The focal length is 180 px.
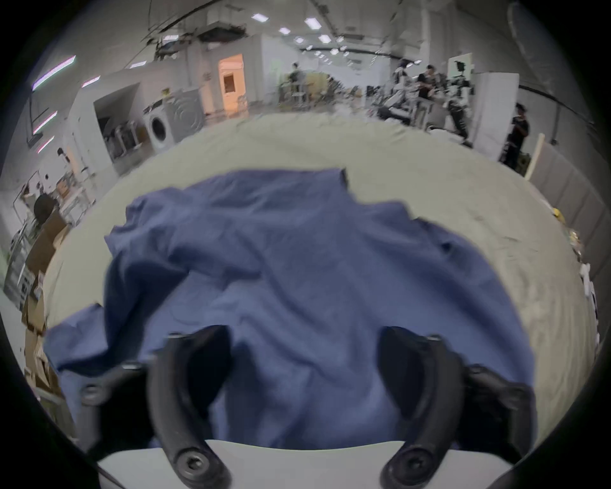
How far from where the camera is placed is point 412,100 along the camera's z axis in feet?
8.027

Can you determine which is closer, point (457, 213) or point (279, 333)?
point (279, 333)

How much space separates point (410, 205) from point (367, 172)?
0.106 metres

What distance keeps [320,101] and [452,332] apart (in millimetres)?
6773

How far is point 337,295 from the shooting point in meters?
0.141

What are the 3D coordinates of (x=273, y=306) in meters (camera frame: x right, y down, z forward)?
(-0.025, 0.048, 0.135)

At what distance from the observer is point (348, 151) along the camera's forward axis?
14.54 inches

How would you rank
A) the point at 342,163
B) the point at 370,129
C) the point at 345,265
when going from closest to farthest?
the point at 345,265 < the point at 342,163 < the point at 370,129

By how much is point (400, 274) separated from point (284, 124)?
669 mm

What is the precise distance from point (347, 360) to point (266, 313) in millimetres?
69

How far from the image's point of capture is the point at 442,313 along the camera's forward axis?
0.400 ft

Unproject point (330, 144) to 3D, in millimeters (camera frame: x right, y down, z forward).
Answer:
(59, -246, 397)

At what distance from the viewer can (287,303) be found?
137mm

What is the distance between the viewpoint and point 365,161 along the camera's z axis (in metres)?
0.329

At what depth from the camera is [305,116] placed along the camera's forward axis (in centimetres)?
68.9

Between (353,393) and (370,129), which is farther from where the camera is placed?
(370,129)

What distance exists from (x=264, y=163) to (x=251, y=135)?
26.6cm

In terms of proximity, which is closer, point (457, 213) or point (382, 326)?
point (382, 326)

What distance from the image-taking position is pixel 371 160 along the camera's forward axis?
333 millimetres

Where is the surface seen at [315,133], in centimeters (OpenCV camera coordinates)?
(2.9, -33.5, 47.5)

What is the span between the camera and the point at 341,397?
8.8 centimetres

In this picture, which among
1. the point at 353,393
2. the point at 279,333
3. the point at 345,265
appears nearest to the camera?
the point at 353,393

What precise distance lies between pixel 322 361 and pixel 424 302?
0.099m
